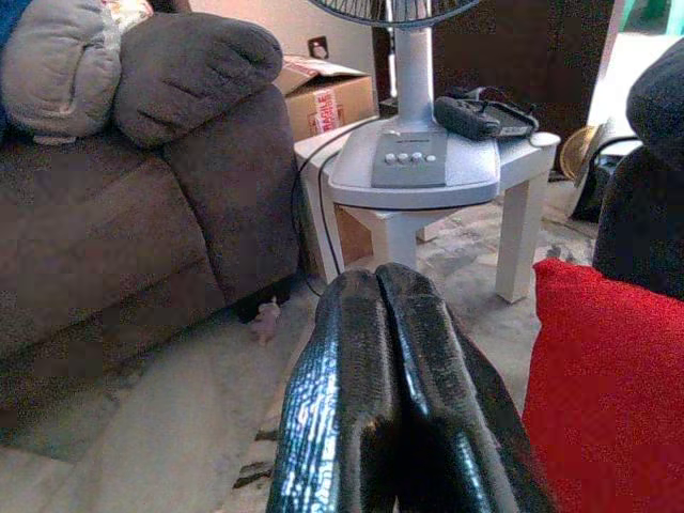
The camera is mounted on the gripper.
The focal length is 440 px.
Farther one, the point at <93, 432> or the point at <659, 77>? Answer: the point at <93, 432>
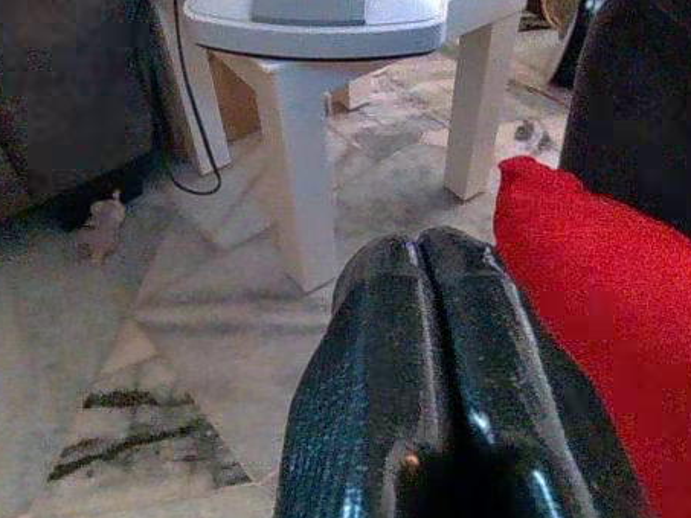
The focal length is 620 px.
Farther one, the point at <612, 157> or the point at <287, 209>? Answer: the point at <287, 209>
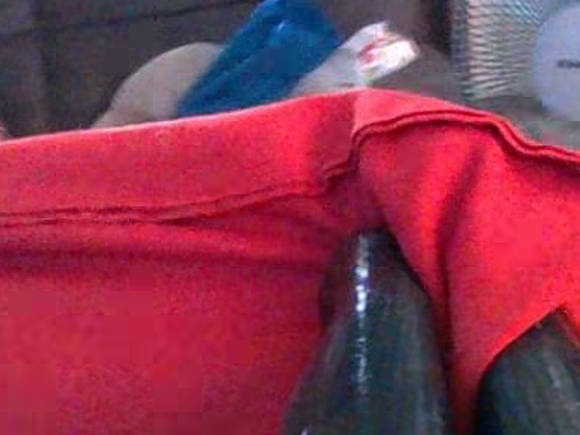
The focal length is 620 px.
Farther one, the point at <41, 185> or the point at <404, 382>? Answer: the point at <41, 185>
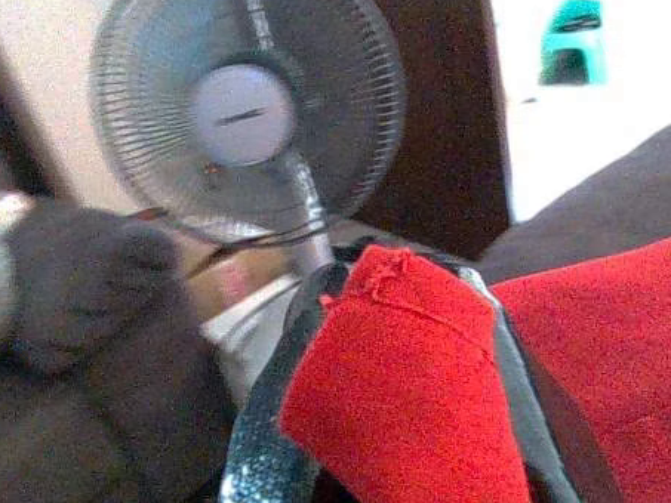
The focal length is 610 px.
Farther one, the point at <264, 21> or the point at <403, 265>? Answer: the point at <264, 21>
